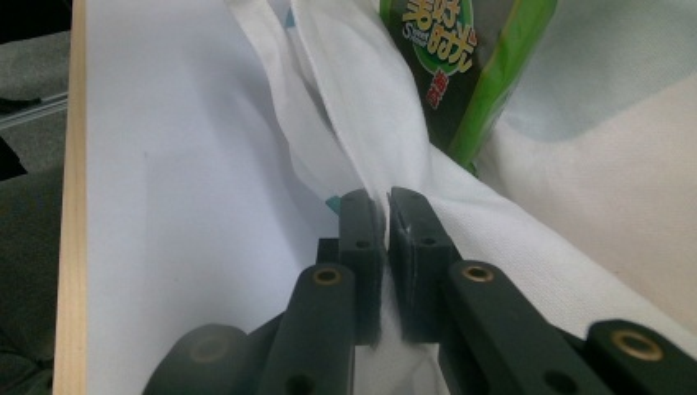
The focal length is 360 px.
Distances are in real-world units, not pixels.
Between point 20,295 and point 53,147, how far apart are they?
1.106 metres

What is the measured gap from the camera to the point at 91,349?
16.3 centimetres

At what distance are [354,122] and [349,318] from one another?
0.098 meters

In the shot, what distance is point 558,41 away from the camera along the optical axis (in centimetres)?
18.3

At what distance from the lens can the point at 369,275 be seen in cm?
8.0

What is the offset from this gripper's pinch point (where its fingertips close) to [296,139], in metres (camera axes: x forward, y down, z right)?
(0.054, -0.033, -0.033)

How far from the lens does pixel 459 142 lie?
6.99 inches

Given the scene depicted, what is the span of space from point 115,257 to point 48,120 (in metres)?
1.368

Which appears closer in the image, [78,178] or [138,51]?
[78,178]

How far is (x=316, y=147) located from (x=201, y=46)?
187 millimetres

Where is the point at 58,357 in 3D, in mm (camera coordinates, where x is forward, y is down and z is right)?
(163, 74, -133)

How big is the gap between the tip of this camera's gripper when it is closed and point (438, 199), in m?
0.033

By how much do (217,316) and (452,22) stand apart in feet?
0.550

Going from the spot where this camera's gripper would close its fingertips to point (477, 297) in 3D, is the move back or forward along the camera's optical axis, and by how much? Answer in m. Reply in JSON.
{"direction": "back", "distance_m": 0.046}

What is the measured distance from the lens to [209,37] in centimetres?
29.1

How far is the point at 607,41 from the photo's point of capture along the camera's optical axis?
0.170 m

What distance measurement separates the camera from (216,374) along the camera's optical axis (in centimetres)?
5.1

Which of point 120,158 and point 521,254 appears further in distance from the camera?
point 120,158

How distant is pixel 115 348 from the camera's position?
16.3 cm

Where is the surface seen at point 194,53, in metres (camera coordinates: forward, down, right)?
(0.280, -0.113, -0.121)

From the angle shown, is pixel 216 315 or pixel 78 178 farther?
pixel 78 178

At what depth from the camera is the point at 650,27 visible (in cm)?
15.8

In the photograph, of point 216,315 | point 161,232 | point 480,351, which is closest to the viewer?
point 480,351

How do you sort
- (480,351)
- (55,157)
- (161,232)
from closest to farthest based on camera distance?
(480,351) < (161,232) < (55,157)

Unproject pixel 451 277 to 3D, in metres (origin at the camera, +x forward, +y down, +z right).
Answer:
(0.073, 0.016, 0.021)

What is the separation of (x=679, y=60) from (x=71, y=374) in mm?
302

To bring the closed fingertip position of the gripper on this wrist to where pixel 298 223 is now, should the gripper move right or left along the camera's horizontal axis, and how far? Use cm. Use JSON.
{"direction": "left", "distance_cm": 3.5}
